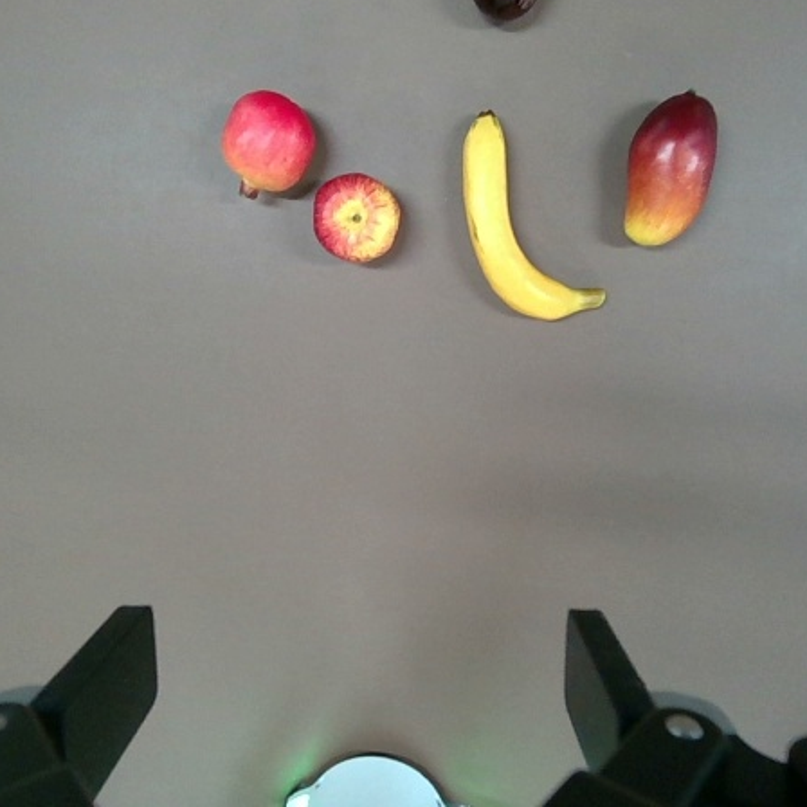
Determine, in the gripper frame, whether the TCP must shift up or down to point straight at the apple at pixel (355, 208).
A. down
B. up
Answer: B
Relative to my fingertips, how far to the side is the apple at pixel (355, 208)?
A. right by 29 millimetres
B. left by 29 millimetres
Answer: B
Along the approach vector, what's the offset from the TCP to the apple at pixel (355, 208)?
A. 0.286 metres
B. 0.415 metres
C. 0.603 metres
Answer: B
